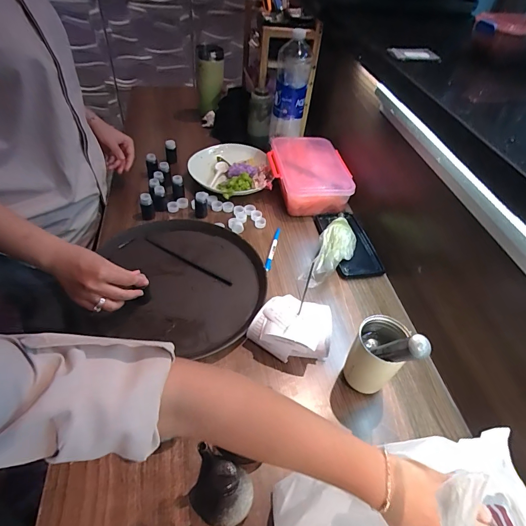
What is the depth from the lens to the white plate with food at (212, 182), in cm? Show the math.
Opposite edges: (187, 166), (267, 166)
Real size parallel to the image plane ≈ 20.7 cm
Size in the image = 267 - 187 = 80 px
Focal length ≈ 360 px
Distance from the camera = focal length * real size / size in the image = 360 * 20.7 / 80 = 93.2 cm
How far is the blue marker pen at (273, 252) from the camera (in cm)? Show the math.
Opposite edges: (278, 227), (266, 271)
Real size parallel to the image plane ≈ 9.8 cm
Size in the image = sqrt((278 - 266)^2 + (271 - 227)^2) = 46 px
Distance from the camera = focal length * real size / size in the image = 360 * 9.8 / 46 = 76.7 cm
